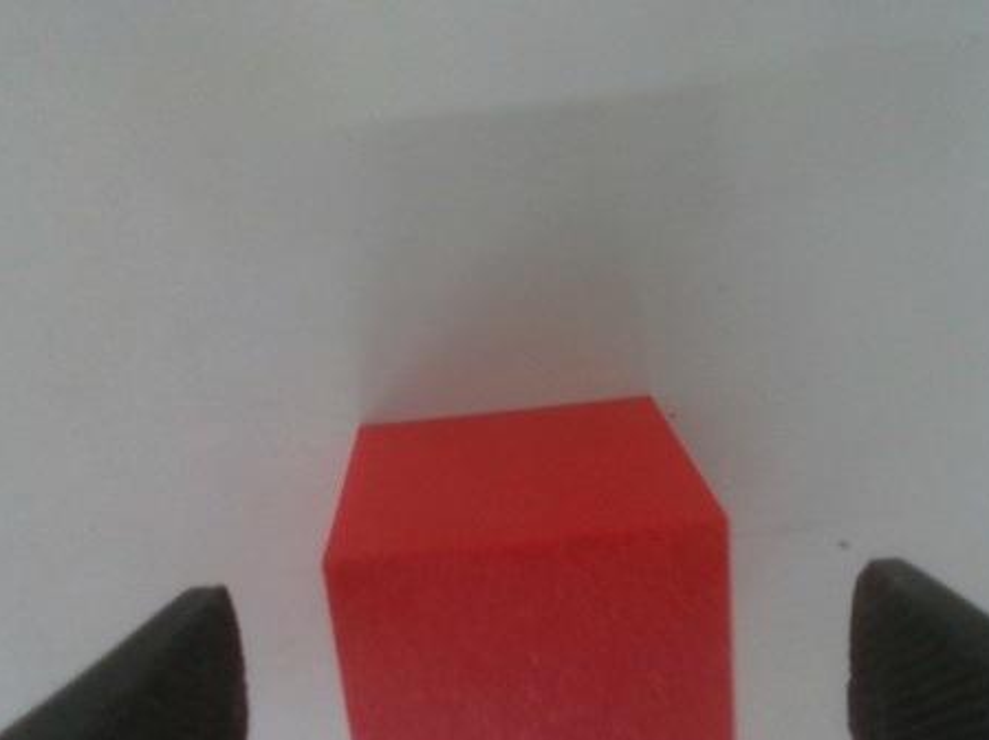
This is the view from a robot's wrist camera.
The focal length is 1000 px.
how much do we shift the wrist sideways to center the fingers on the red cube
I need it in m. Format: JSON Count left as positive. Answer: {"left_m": 0.004}
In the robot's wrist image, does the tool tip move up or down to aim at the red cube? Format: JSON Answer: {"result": "up"}
